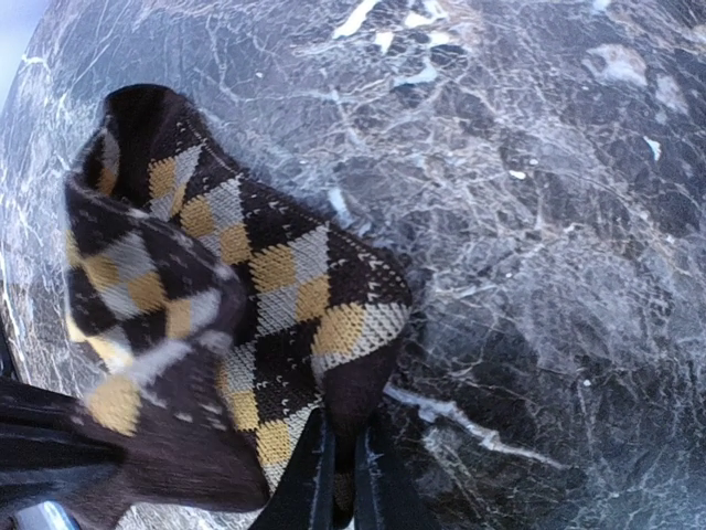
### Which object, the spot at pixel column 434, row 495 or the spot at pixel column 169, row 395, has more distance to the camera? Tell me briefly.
The spot at pixel column 434, row 495 is the more distant one.

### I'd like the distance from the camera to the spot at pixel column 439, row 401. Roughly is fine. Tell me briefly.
It's 9 centimetres away.

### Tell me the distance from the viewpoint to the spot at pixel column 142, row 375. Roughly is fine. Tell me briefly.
It's 6 centimetres away.

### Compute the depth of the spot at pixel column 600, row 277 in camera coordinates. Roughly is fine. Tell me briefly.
Maybe 7 centimetres.

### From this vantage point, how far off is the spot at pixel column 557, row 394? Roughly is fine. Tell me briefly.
It's 7 centimetres away.

